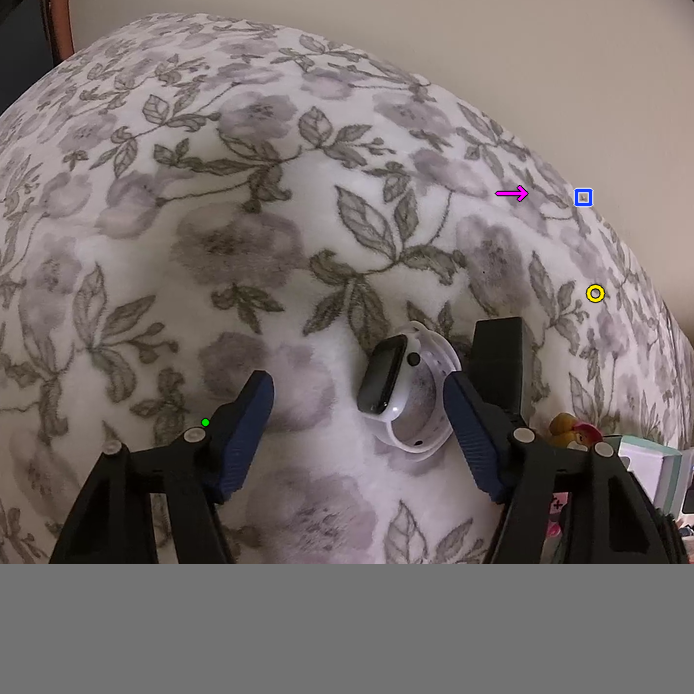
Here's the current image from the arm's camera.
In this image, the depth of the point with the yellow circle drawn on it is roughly 206 millimetres.
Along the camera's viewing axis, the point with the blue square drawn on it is 268 millimetres out.
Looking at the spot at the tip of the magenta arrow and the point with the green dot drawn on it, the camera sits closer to the point with the green dot drawn on it.
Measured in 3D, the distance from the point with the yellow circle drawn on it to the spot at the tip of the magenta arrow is 114 millimetres.
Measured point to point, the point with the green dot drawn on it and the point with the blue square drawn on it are 415 millimetres apart.
